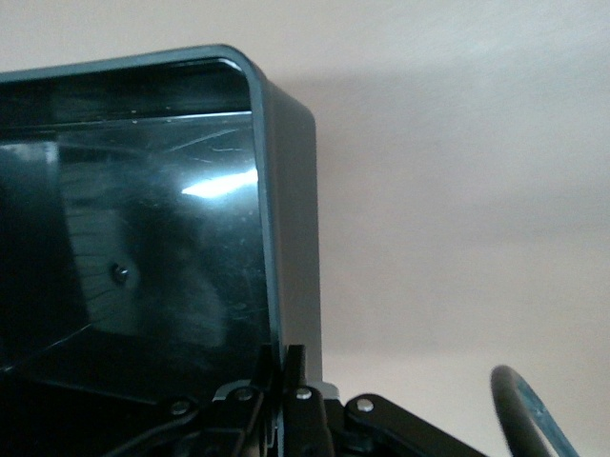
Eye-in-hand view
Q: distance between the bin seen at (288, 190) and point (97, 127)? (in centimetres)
17.6 centimetres
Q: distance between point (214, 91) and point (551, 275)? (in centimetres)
31.5 centimetres
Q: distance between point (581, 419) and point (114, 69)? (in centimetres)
47.9 centimetres
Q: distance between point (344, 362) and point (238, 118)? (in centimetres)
26.4 centimetres
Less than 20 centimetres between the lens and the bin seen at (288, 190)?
yep
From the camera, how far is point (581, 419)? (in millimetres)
363 millimetres
